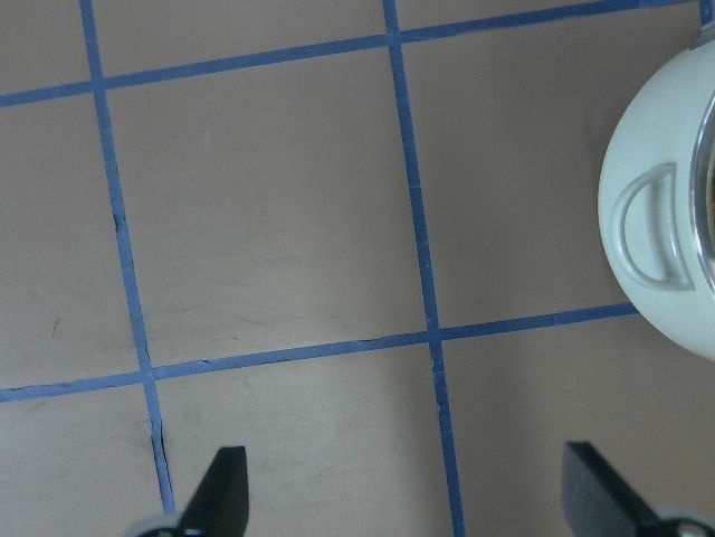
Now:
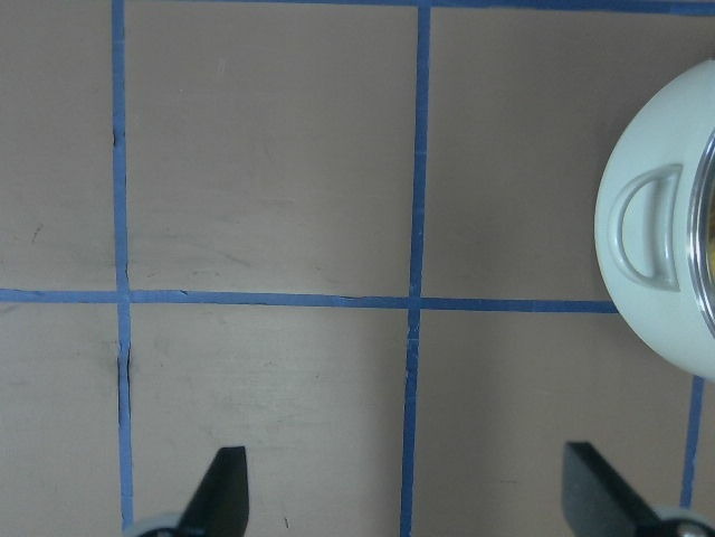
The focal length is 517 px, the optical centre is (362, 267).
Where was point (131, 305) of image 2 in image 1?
[156, 383]
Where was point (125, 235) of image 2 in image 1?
[140, 315]
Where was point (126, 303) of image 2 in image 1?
[152, 381]
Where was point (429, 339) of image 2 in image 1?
[454, 369]
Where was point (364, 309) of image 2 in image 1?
[385, 349]
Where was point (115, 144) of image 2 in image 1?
[118, 229]
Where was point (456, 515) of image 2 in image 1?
out of view
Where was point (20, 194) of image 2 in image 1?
[35, 291]
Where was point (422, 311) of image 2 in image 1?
[444, 342]
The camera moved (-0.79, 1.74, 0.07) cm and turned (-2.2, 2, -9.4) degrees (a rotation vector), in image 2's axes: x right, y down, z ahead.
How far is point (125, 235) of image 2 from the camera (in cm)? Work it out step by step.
Match in image 1: (140, 315)
Lens distortion: small
With the camera's turn undone = (140, 315) rotated by (2.2, -2, 9.4) degrees = (115, 257)
Parallax in y = 257 - 235 = 22 px
Pixels from centre = 257 - 267 = -10 px
Depth = (focal length * move down - pixels from centre * move ahead) / parallax = (517 * 1.74 - (-10) * 0.07) / 22 = (899.58 - (-0.7)) / 22 = 900.28 / 22 = 40.9 cm
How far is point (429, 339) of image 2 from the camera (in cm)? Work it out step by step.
Match in image 1: (454, 369)
Lens distortion: small
With the camera's turn undone = (454, 369) rotated by (2.2, -2, 9.4) degrees = (419, 360)
Parallax in y = 360 - 339 = 21 px
Pixels from centre = 360 - 267 = 93 px
Depth = (focal length * move down - pixels from centre * move ahead) / parallax = (517 * 1.74 - 93 * 0.07) / 21 = (899.58 - 6.51) / 21 = 893.07 / 21 = 42.5 cm
